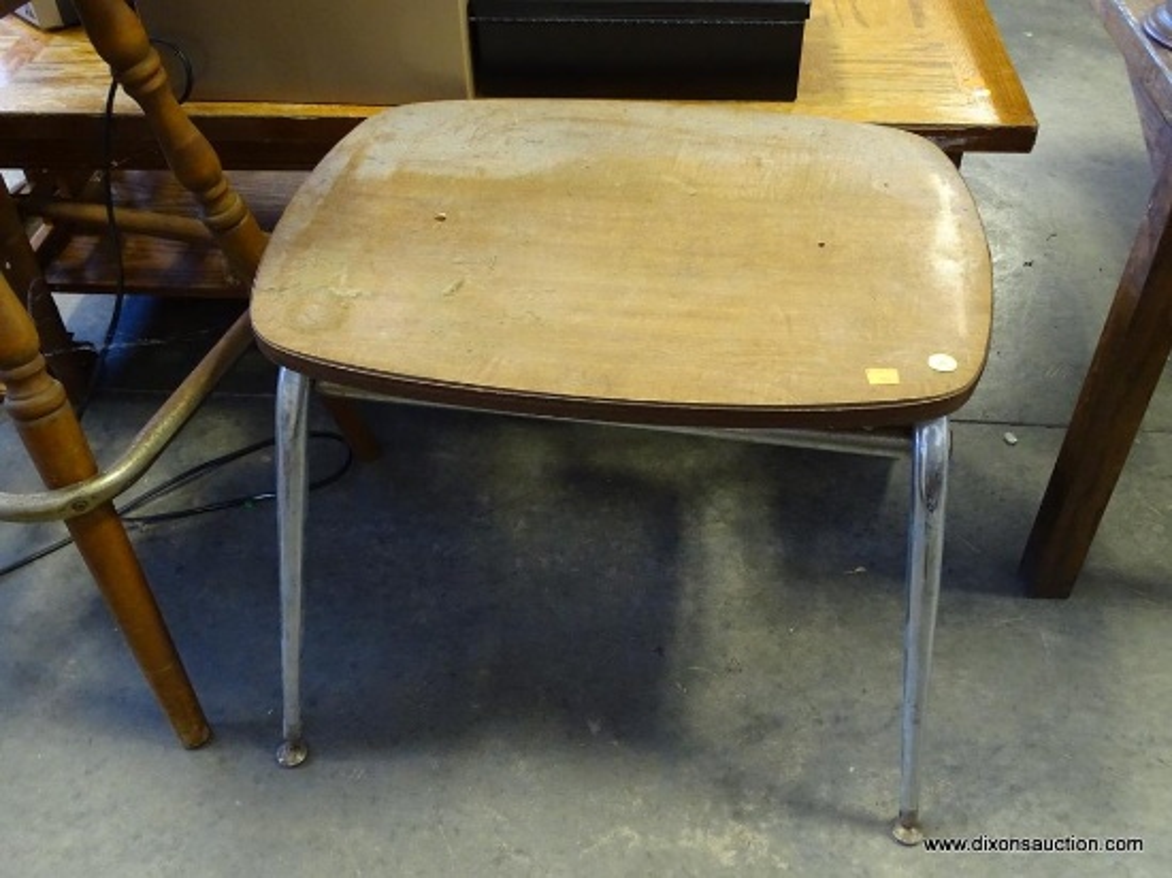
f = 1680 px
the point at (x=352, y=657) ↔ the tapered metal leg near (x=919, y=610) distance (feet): 2
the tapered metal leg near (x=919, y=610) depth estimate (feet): 5
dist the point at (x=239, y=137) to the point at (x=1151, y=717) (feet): 4
